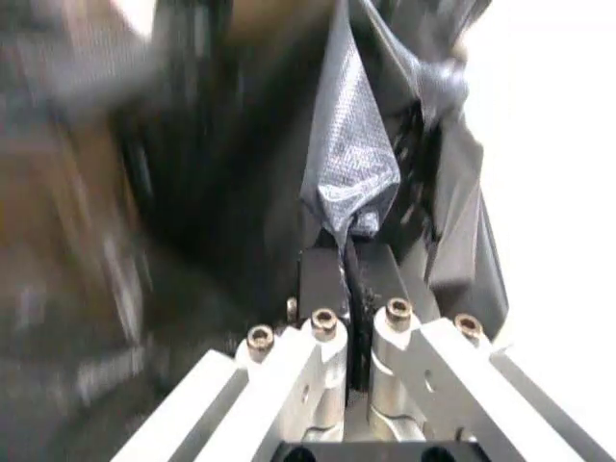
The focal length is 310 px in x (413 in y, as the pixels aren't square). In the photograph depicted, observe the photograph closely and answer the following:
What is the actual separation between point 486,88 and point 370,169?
17.7cm

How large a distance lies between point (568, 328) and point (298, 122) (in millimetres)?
262

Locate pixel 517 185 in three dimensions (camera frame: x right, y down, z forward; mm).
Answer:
(173, -29, 250)

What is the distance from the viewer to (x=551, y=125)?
236 millimetres

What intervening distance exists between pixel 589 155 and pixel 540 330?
0.11 m

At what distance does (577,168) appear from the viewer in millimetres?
237

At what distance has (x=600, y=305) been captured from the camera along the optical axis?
25.3 cm

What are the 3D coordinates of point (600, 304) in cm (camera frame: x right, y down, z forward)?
(24.4, 4.4, 25.3)

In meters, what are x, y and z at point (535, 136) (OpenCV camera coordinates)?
(0.181, -0.056, 0.240)

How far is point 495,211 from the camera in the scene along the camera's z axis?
0.26m

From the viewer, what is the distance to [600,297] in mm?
252

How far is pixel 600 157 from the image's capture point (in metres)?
0.23

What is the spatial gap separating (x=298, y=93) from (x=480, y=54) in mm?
142

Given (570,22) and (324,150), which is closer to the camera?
(324,150)

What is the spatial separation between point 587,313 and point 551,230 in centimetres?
6.3

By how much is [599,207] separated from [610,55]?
0.08 m

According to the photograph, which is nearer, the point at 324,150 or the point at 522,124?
the point at 324,150

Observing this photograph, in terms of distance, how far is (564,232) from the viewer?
0.815 feet

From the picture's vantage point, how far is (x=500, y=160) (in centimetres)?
24.9

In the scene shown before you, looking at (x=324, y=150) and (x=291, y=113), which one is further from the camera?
(x=291, y=113)

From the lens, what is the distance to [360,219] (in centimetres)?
12.6
